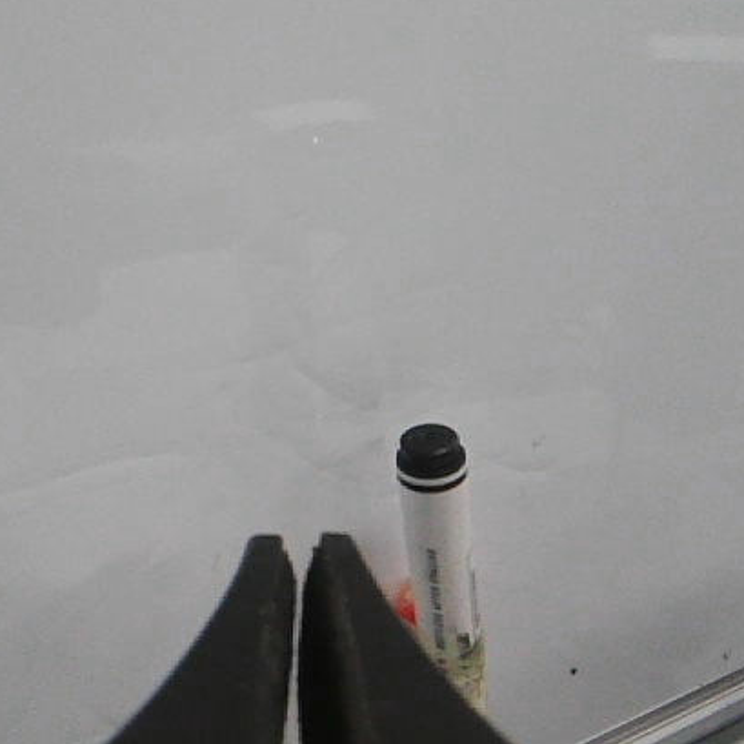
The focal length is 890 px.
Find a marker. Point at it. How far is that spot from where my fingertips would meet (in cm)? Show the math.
Where the fingertips would meet: pixel (296, 598), depth ~ 11.6 cm
Marker: pixel (437, 553), depth ~ 20.4 cm
Ahead = object depth - fingertip depth = 20.4 - 11.6 = 8.8 cm
Right of the fingertips ~ 3.2 cm
Down from the fingertips ~ 1.5 cm
Straight-line distance = sqrt(ahead**2 + right**2 + down**2) = sqrt(8.8**2 + 3.2**2 + 1.5**2) = 9.5 cm
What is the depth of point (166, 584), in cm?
20.5
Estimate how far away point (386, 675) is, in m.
0.080
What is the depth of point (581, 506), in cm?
25.7
